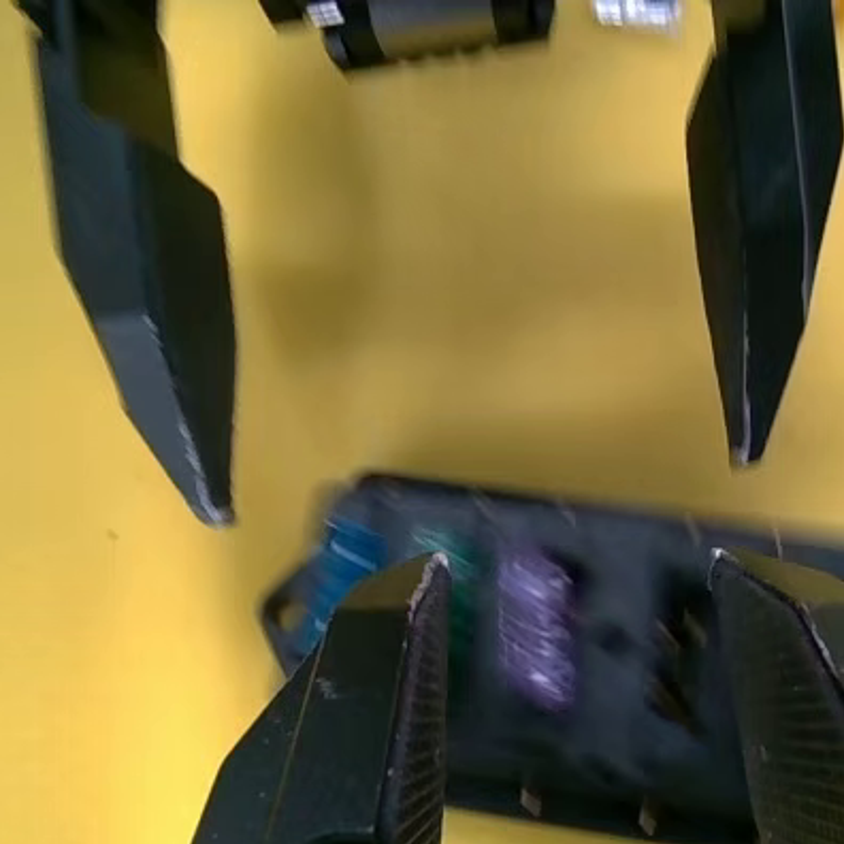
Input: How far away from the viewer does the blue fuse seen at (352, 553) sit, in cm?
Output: 12.4
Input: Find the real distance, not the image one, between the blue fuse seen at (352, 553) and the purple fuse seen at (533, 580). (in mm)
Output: 27
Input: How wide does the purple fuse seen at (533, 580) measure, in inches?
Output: 0.4
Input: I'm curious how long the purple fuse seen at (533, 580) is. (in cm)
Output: 2.2
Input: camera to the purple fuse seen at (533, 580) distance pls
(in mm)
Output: 120
